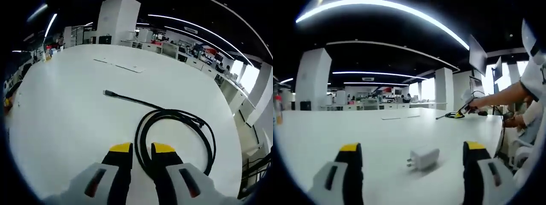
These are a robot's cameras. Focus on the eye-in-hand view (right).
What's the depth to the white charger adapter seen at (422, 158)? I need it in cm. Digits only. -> 12.8
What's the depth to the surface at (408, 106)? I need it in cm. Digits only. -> 290.9
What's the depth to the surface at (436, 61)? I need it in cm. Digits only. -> 388.1
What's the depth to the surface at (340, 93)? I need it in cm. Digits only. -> 187.9
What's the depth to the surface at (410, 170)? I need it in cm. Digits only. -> 13.2
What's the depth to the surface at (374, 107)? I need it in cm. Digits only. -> 209.1
